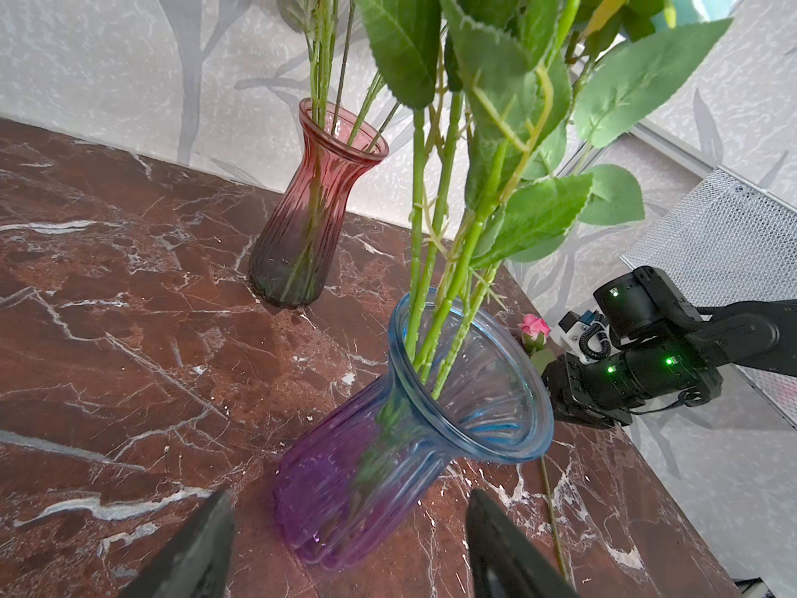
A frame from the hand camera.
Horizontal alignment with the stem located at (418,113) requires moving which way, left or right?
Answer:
right
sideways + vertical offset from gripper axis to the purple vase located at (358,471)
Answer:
0.3 in right and 4.1 in down
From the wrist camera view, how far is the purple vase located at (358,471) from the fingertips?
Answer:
5.7 in
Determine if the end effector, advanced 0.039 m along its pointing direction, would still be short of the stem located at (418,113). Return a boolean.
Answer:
true
